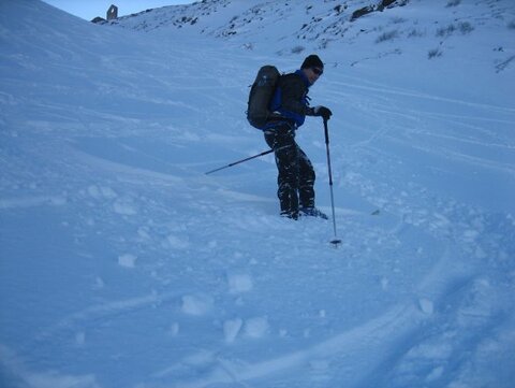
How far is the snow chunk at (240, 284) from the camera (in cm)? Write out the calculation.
Opposite edges: (227, 283), (252, 283)
Real span ≈ 19.3 cm
Apparent span = 252 − 227 = 25 px
Focal length ≈ 430 px
Depth = focal length × real span ÷ apparent span = 430 × 19.3 ÷ 25 = 332.0 cm
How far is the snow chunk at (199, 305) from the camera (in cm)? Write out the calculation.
Opposite edges: (181, 303), (212, 306)
Real span ≈ 21.2 cm
Apparent span = √((212 − 181)² + (306 − 303)²) = 31 px
Depth = focal length × real span ÷ apparent span = 430 × 21.2 ÷ 31 = 294.1 cm
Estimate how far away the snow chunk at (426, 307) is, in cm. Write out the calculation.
Opposite edges: (426, 298), (426, 314)
Real span ≈ 12.3 cm
Apparent span = 314 − 298 = 16 px
Depth = focal length × real span ÷ apparent span = 430 × 12.3 ÷ 16 = 330.6 cm
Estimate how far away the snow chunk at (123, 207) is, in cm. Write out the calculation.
Opposite edges: (112, 206), (136, 210)
Real span ≈ 23.2 cm
Apparent span = √((136 − 112)² + (210 − 206)²) = 24 px
Depth = focal length × real span ÷ apparent span = 430 × 23.2 ÷ 24 = 415.7 cm
